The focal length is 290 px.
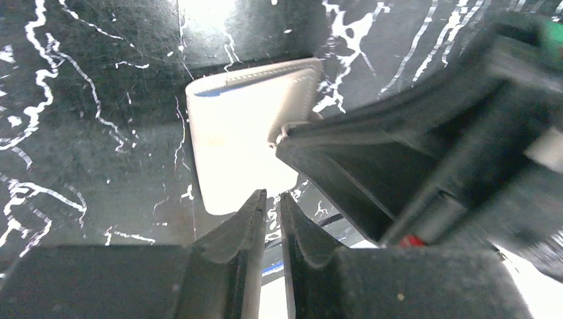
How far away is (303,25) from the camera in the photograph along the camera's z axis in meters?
0.148

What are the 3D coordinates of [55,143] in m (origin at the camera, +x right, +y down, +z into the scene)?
(-0.103, -0.009, 0.132)

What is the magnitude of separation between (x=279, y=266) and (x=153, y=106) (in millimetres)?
331

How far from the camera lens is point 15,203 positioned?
0.477ft

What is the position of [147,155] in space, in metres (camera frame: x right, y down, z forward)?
(-0.073, -0.004, 0.162)

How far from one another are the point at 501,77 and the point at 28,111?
17.0cm

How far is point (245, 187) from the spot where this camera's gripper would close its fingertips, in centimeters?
6.4

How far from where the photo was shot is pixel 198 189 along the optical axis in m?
0.205

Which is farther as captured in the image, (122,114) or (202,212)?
(202,212)

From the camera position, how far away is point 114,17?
0.108m

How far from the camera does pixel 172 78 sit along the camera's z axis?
0.136 meters

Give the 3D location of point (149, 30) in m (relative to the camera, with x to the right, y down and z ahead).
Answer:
(-0.052, -0.054, 0.117)

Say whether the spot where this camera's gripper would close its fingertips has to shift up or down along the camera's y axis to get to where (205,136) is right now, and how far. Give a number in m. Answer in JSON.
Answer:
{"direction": "up", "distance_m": 0.032}

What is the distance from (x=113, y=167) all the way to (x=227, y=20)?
0.327 ft

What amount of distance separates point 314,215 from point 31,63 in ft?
0.953

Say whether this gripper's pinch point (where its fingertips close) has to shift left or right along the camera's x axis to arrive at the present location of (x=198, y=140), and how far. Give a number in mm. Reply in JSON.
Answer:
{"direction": "left", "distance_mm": 42}

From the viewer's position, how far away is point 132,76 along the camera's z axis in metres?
0.127

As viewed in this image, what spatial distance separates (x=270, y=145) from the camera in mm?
188

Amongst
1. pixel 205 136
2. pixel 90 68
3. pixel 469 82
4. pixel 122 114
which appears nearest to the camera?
pixel 469 82

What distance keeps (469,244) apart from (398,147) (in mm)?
46

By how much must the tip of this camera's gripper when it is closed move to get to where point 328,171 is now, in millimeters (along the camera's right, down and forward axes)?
(31, -12, 10)

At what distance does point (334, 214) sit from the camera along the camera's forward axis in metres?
0.368

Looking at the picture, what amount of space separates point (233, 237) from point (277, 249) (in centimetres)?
30.4

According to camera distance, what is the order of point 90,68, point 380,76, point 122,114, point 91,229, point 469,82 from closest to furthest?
point 469,82 → point 90,68 → point 122,114 → point 91,229 → point 380,76

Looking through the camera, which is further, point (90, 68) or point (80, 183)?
point (80, 183)

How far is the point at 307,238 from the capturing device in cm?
8.4

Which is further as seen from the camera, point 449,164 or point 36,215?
point 36,215
